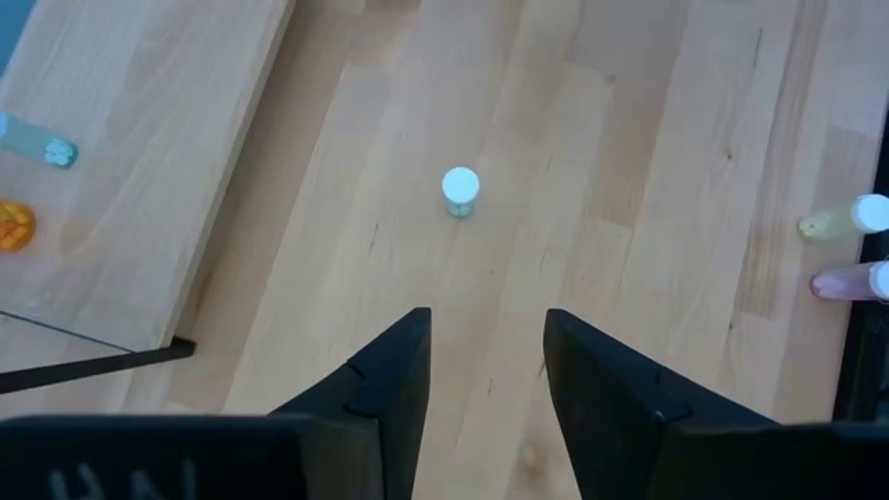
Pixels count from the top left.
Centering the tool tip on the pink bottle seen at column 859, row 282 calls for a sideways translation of 0.294 metres right.
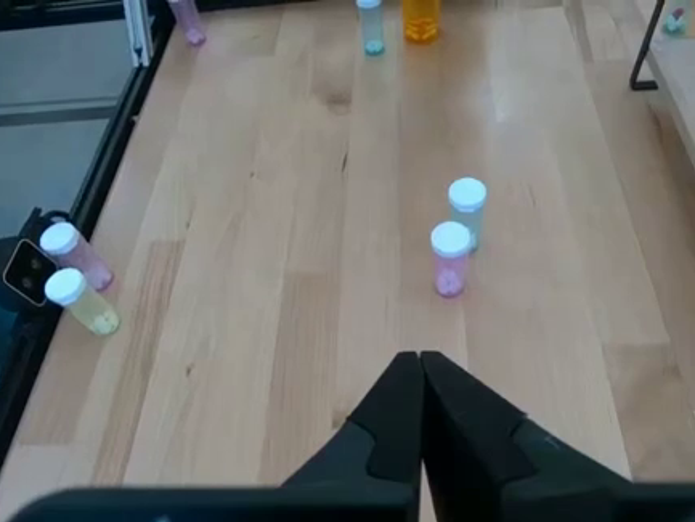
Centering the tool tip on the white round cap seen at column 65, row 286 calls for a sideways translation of 0.232 metres left.
